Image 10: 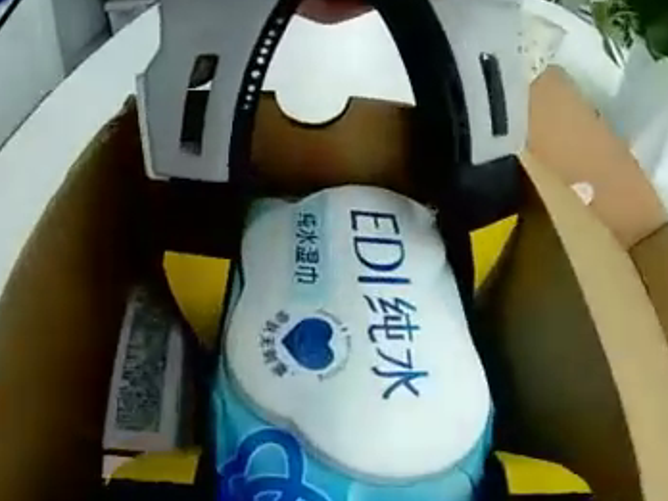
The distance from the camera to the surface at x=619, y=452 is 7.0 cm.
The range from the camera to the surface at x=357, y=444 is 8.9 cm.
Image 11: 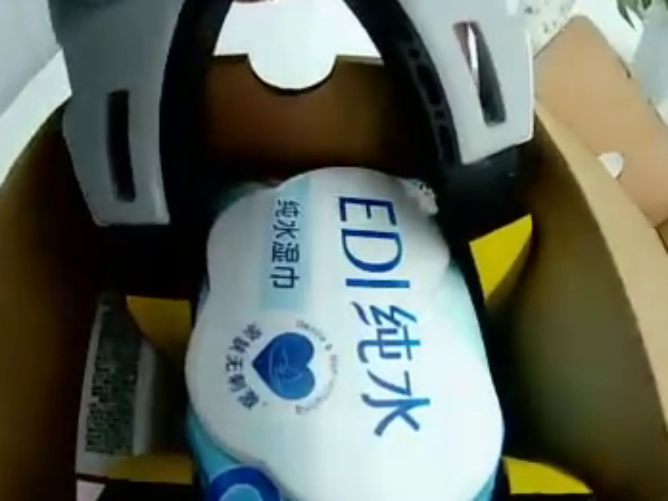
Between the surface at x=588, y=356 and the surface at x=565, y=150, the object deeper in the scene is the surface at x=565, y=150.
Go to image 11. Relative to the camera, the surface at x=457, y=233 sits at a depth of 10.6 cm.
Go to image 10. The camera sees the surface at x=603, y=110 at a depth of 43.0 cm.
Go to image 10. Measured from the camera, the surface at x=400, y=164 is 16.4 cm away.
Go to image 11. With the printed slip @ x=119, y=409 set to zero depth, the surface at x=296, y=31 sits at 23.0 cm.
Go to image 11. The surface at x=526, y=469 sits 8.0 cm from the camera.
